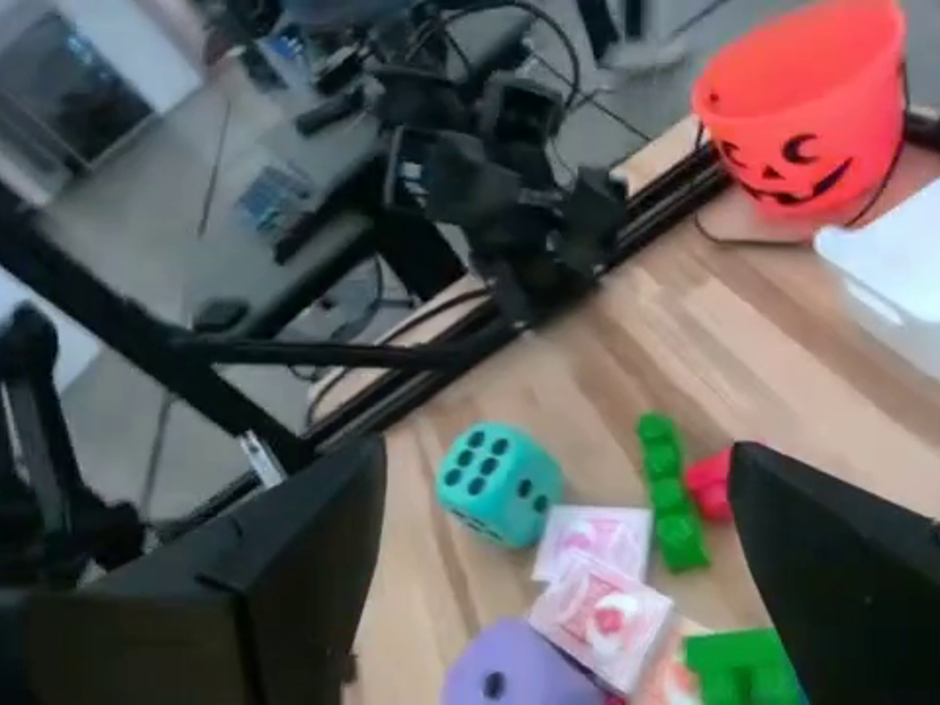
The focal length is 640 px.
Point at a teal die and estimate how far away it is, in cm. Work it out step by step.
Pixel: (498, 480)
Opposite edges: (449, 449), (547, 511)
Size in pixels = √((547 - 449)² + (511 - 449)²) = 116 px
Real size ≈ 9.8 cm
Depth = focal length × real size / size in pixels = 640 × 9.8 / 116 = 54.1 cm
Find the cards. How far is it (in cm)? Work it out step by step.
Pixel: (598, 586)
Opposite edges: (548, 587), (655, 653)
Size in pixels = √((655 - 548)² + (653 - 587)²) = 126 px
Real size ≈ 9.1 cm
Depth = focal length × real size / size in pixels = 640 × 9.1 / 126 = 46.2 cm
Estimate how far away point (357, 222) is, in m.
1.059
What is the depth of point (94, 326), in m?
0.583
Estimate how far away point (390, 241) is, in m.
1.074
